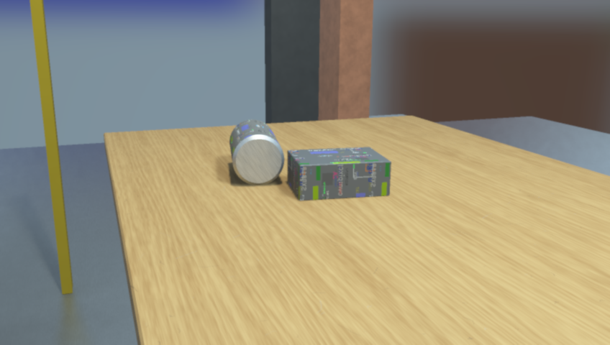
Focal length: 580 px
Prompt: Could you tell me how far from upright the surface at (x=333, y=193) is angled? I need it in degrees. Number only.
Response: 0

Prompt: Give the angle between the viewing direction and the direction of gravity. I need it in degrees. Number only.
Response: 75

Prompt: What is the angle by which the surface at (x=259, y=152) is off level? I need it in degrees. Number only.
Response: 90

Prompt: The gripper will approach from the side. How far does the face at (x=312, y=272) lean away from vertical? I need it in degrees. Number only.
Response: 90

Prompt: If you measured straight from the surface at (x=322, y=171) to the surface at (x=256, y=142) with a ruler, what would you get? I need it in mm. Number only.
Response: 100

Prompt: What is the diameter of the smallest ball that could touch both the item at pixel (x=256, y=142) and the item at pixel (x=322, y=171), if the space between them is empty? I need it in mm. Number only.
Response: 5

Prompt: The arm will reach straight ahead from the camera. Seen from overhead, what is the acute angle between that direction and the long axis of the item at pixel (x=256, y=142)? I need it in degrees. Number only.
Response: 9

